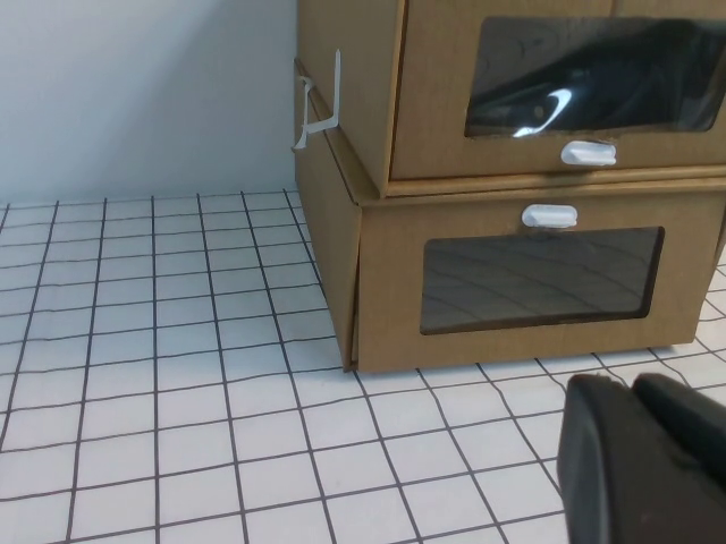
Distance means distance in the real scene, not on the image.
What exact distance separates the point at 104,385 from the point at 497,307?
283 millimetres

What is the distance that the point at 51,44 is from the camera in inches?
25.10

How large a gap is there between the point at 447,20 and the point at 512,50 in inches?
1.86

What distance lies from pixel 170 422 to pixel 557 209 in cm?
29.4

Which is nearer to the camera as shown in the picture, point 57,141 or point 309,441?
point 309,441

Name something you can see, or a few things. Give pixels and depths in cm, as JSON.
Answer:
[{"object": "shoe box", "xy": [437, 92], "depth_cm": 40.5}, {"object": "pale back wall", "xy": [137, 92], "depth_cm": 67.7}]

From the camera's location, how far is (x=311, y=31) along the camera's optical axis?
23.69 inches

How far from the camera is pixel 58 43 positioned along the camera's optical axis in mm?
638

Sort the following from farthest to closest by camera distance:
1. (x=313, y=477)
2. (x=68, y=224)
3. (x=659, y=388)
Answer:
1. (x=68, y=224)
2. (x=313, y=477)
3. (x=659, y=388)

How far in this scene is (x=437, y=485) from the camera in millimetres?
423

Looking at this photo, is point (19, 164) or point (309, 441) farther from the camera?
point (19, 164)

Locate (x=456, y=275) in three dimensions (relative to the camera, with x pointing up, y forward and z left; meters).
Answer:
(0.004, 0.478, -0.070)

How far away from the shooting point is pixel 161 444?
439 millimetres

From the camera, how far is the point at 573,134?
17.47 inches

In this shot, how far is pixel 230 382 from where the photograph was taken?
1.611 feet

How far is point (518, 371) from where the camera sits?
517 millimetres

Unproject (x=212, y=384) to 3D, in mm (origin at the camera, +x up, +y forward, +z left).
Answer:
(-74, 488, 101)

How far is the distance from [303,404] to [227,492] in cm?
8.7
